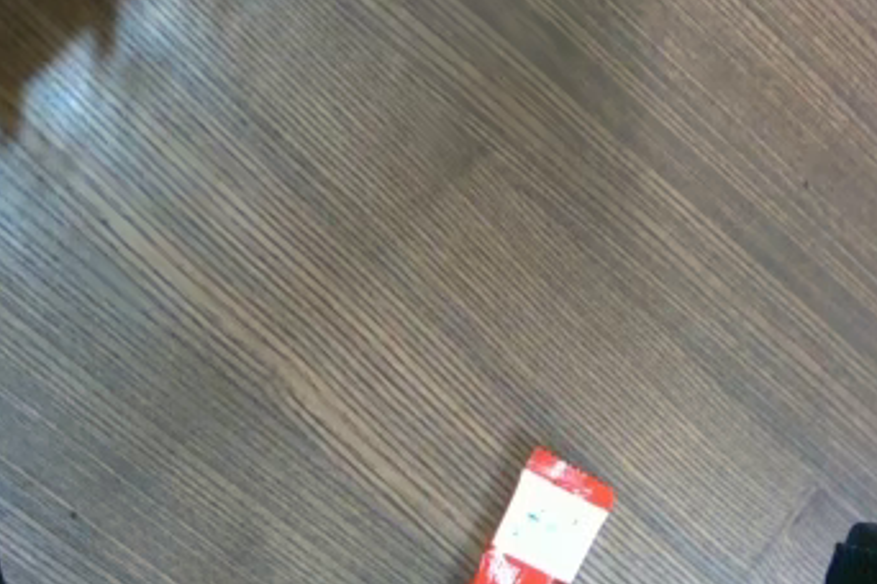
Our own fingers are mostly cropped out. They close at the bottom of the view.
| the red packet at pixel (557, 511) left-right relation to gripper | right |
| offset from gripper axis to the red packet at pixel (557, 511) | right: 43 millimeters, down: 104 millimeters |
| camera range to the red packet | 255 millimeters |
